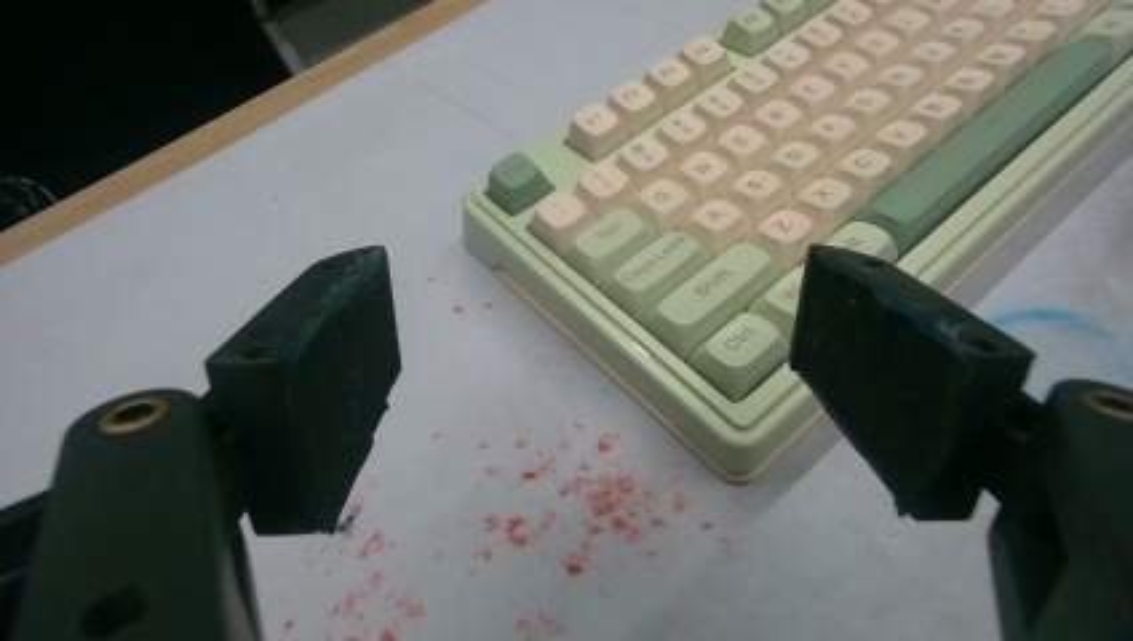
the keyboard seen at (875,126) camera depth (millimetres):
199
width across the Ctrl key seen at (741,353) (millimetres):
22
depth at the Ctrl key seen at (741,353) (millimetres):
151
line length the keyboard seen at (875,126) to the Ctrl key seen at (741,353) (millimetres):
109
